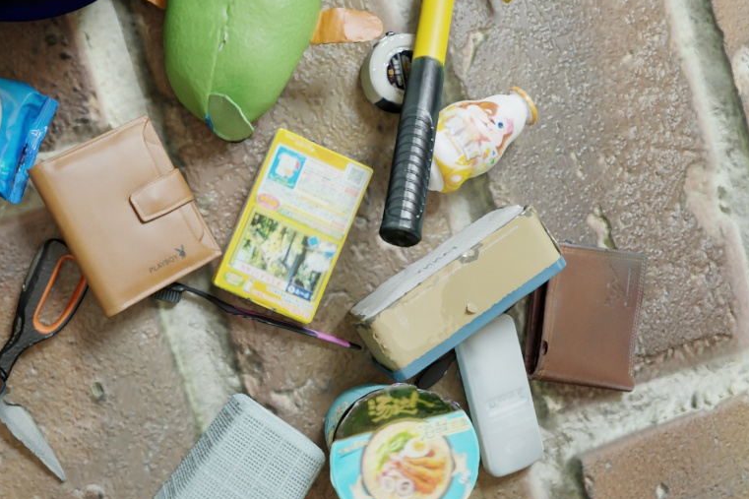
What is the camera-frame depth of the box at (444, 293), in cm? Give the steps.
Edges: (369, 351), (543, 226)
True size parallel to the image plane ≈ 17.5 cm
Apparent size = √((543 - 369)² + (351 - 226)²) = 214 px
Focal length ≈ 900 px
Depth = focal length × true size / apparent size = 900 × 17.5 / 214 = 73.6 cm
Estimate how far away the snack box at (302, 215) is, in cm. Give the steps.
Edges: (327, 148), (260, 306)
True size parallel to the image plane ≈ 14.1 cm
Apparent size = √((327 - 260)² + (306 - 148)²) = 172 px
Depth = focal length × true size / apparent size = 900 × 14.1 / 172 = 73.8 cm
